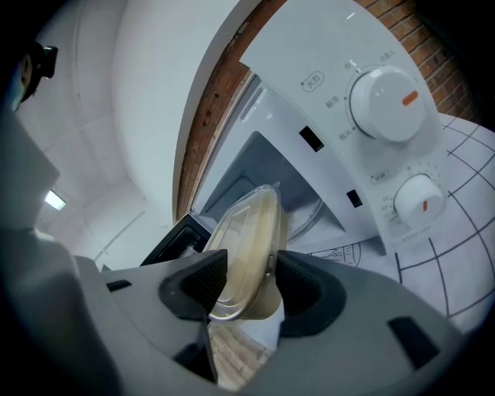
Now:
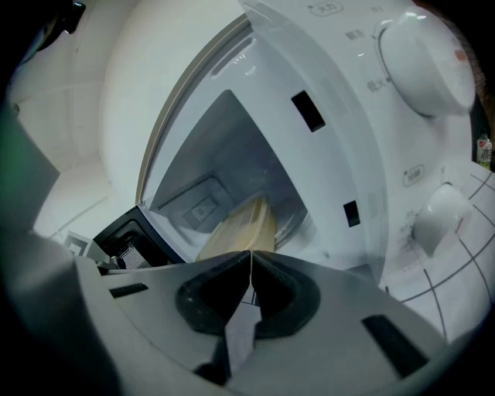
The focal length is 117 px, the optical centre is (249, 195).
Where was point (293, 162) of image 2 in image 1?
[307, 171]
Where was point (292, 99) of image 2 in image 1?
[300, 133]
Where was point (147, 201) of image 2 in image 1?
[196, 209]
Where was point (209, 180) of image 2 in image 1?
[240, 180]
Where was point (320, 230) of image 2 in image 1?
[334, 212]
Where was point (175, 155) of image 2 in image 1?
[222, 175]
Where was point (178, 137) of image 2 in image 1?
[223, 162]
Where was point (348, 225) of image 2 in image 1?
[353, 206]
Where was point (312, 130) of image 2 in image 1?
[316, 150]
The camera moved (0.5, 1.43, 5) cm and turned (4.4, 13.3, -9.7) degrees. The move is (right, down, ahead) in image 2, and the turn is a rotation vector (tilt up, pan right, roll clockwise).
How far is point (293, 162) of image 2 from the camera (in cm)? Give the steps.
In image 1: (307, 171)
Lens distortion: small
With the camera's turn undone = (307, 171) rotated by (-4.4, -13.3, 9.7) degrees = (278, 189)
Disparity in y = 189 - 162 = 27 px
Pixels from centre = 189 - 195 = -6 px
Depth = (focal length · move down - pixels from centre · move ahead) / disparity = (117 · 1.43 - (-6) · 5) / 27 = (167.31 - (-30)) / 27 = 197.31 / 27 = 7.3 cm
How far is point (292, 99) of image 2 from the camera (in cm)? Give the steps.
In image 1: (300, 133)
Lens distortion: too large to triangulate
Depth by eye ≈ 5.4 cm
